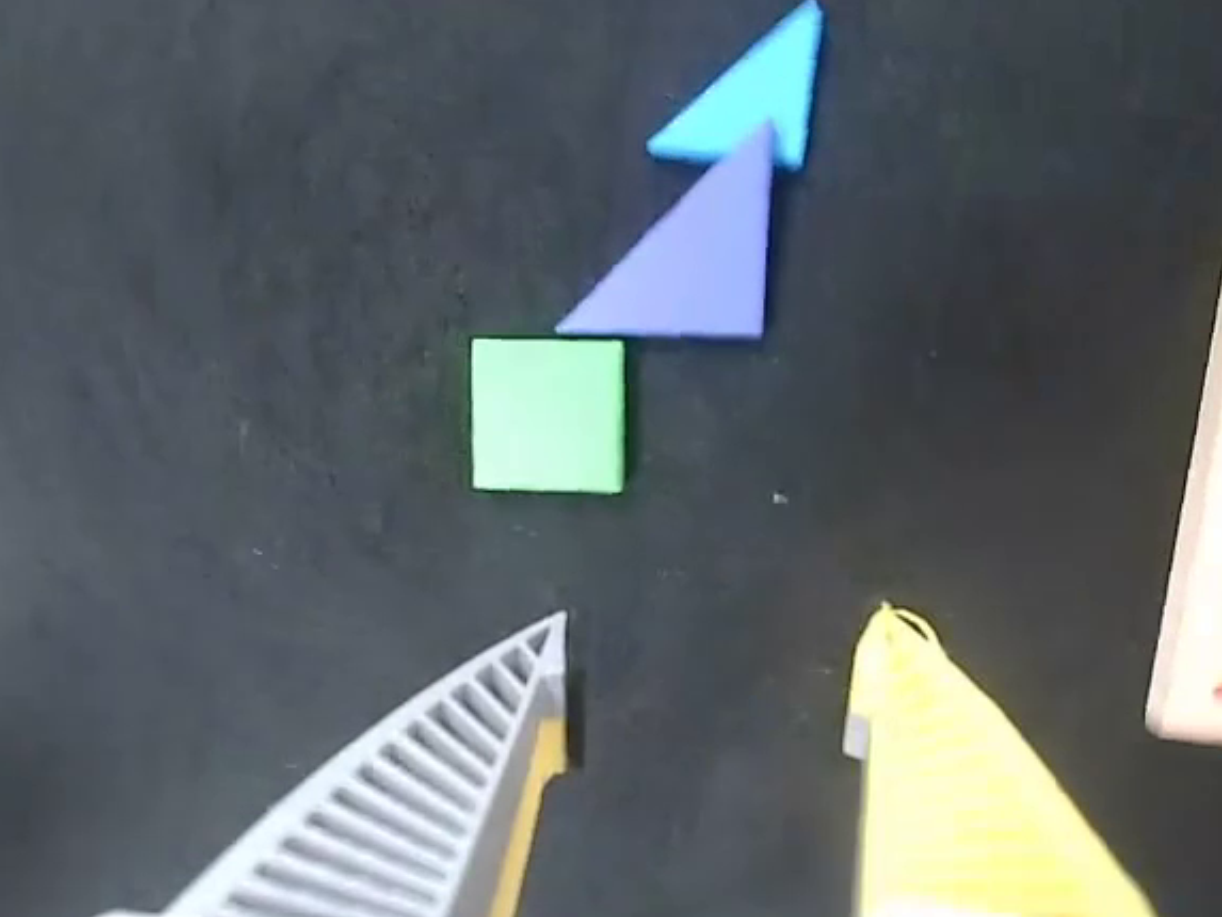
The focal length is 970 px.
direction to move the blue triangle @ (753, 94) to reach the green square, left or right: left
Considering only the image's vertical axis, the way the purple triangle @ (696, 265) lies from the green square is up.
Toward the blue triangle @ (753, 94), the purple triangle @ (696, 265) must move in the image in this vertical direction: up.
